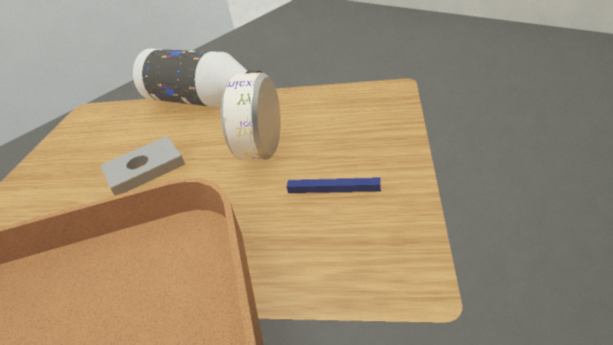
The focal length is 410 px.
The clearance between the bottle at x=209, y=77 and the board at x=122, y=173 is 0.063 m.
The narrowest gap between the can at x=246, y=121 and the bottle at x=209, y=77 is 0.032 m.
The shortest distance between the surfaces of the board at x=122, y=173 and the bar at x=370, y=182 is 0.126 m.
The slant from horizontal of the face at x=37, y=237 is 90 degrees.
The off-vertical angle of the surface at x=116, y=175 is 90 degrees.
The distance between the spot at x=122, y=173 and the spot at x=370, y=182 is 0.251 m.
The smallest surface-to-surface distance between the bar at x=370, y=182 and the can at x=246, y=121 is 0.036 m.
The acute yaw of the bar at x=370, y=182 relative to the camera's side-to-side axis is 7 degrees.
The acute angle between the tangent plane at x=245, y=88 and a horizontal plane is 19 degrees.
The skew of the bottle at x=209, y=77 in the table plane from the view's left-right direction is 24 degrees.
